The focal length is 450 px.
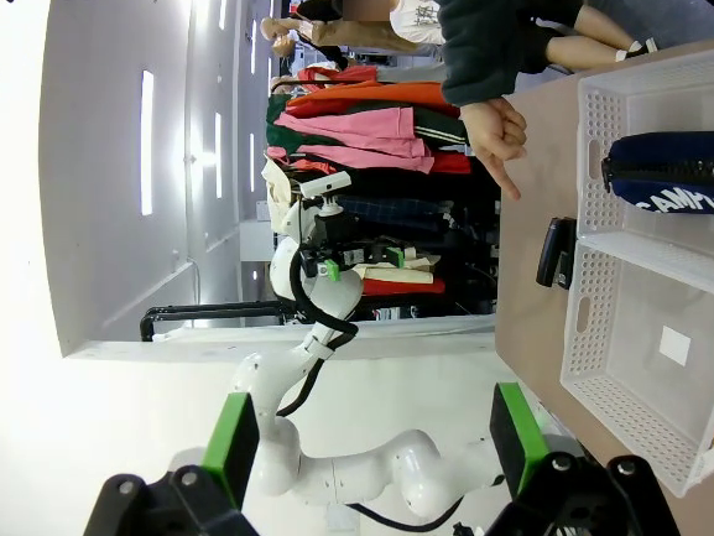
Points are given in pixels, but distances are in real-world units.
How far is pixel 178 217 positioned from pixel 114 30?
1.718 metres

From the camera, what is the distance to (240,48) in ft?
16.667

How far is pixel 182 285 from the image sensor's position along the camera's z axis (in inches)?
141.35

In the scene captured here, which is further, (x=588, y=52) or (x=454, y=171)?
(x=454, y=171)

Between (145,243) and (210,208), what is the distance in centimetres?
159.8

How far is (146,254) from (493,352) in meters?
2.359

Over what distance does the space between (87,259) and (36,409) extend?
2.798 ft

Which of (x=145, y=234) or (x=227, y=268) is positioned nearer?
(x=145, y=234)

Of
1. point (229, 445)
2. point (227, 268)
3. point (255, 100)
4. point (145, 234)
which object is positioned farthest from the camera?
point (255, 100)

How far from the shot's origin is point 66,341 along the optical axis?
187.2cm

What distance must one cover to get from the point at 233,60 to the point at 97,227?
11.562 ft

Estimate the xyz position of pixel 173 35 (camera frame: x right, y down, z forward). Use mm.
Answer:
(-1577, -1983, 3266)

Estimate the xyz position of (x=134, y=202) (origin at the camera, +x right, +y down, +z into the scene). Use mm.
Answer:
(-1501, -439, 2752)

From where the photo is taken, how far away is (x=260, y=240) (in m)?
5.585

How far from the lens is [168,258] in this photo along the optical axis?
11.013 feet

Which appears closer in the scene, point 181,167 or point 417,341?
point 417,341

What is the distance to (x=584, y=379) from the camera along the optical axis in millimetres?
581

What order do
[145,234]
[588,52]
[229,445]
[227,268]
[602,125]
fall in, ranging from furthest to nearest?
[227,268] > [145,234] > [588,52] > [602,125] > [229,445]

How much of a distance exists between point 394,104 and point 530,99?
1050 millimetres

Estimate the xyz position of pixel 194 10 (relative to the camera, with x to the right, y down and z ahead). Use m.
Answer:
(-1.590, -2.496, 3.675)

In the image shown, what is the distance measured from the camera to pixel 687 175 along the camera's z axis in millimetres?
327

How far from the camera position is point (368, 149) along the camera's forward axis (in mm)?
1761

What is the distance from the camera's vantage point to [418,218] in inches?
75.62
